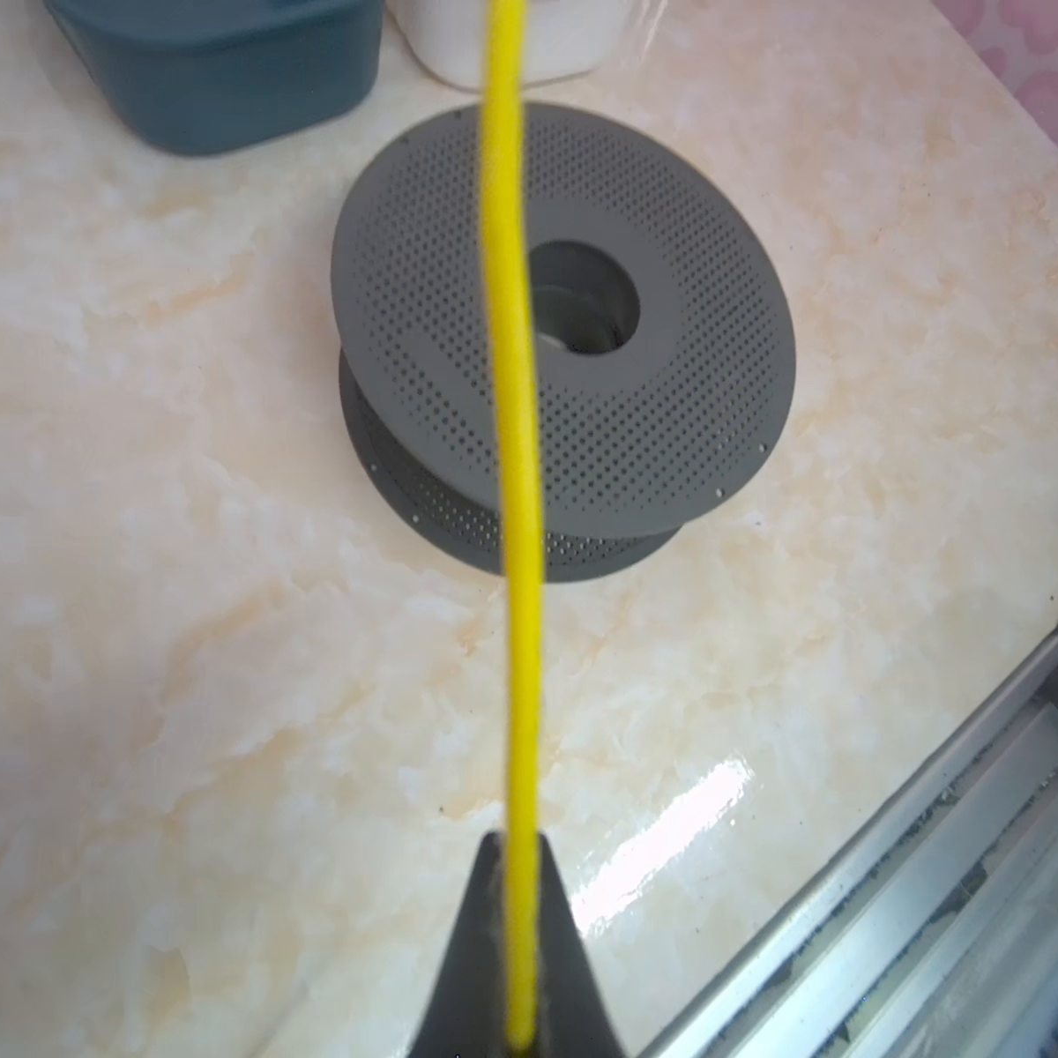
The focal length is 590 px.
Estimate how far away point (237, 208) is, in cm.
30.1
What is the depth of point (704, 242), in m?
0.271
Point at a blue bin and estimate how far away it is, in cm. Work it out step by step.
Pixel: (217, 75)
Opposite edges: (93, 77), (375, 77)
Size in the image = 375 - 93 = 282 px
Actual size ~ 13.1 cm
Distance from the camera = focal length * actual size / size in the image = 590 * 13.1 / 282 = 27.4 cm
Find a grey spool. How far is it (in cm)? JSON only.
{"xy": [658, 295], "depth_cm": 25.6}
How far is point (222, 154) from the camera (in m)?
0.309
